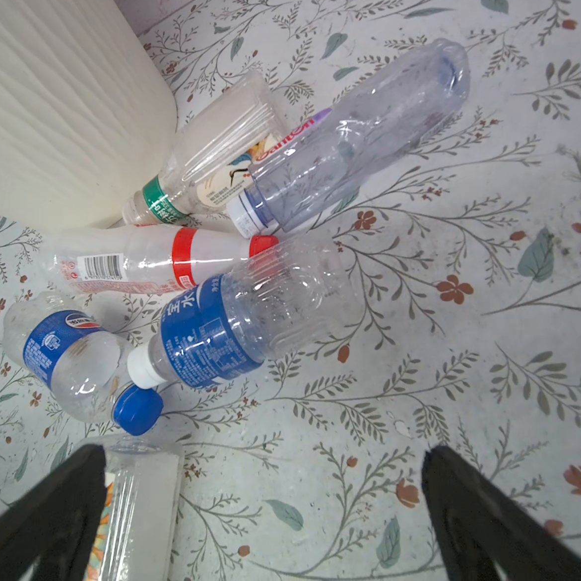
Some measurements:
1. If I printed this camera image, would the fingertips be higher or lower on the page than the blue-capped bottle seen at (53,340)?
lower
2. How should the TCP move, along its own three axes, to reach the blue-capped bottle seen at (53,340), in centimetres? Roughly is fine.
left: 16 cm, then down: 7 cm, then forward: 14 cm
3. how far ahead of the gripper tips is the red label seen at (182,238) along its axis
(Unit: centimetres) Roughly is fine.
around 18 cm
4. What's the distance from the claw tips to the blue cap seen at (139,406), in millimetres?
around 165 mm
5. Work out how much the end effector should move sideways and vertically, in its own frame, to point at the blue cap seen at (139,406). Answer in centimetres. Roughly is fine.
left: 9 cm, then down: 9 cm
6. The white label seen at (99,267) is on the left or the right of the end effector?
left
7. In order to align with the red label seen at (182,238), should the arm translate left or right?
left
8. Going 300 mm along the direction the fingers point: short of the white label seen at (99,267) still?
no
